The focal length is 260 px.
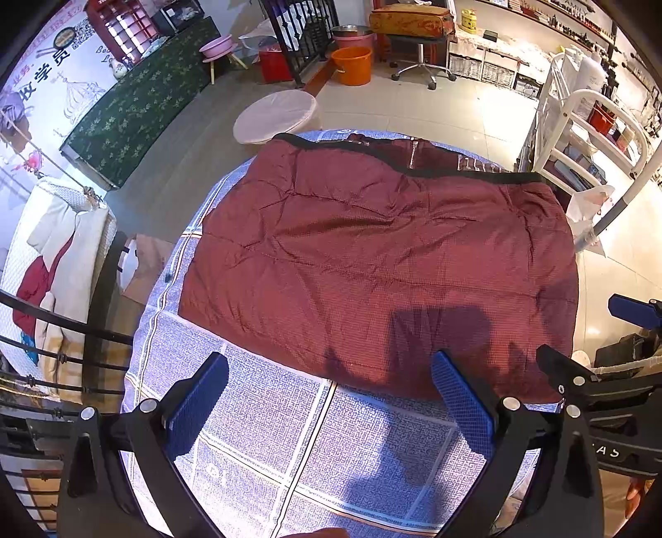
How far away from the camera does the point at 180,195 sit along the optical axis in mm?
1264

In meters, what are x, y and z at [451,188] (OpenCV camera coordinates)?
(0.141, -0.107, 0.261)

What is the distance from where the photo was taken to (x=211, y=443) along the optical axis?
28.7 centimetres

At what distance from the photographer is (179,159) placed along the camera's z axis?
55.09 inches

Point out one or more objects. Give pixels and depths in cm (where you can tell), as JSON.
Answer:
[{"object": "black railing", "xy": [76, 326]}, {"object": "blue checked cloth", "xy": [290, 435], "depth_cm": 27.6}, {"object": "round white stool", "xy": [275, 116], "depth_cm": 73.4}, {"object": "dark red quilted jacket", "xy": [372, 257], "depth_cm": 25.4}]

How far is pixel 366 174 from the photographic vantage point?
0.28 m

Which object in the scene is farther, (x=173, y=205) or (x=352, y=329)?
(x=173, y=205)

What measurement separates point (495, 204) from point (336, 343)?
24.4 cm

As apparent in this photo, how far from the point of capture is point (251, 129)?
736 mm

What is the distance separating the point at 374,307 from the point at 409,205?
0.398 feet

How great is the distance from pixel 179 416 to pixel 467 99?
1.99 m

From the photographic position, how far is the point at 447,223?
0.25 metres

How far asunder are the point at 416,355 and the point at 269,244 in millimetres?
197

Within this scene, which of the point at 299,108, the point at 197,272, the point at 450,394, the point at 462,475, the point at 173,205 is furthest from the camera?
the point at 173,205

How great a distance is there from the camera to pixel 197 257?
1.002 feet

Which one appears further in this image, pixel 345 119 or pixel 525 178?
pixel 345 119

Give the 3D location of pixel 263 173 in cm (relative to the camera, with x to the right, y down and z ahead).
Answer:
(-9.0, -14.3, 31.2)

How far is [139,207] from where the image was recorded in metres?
1.34
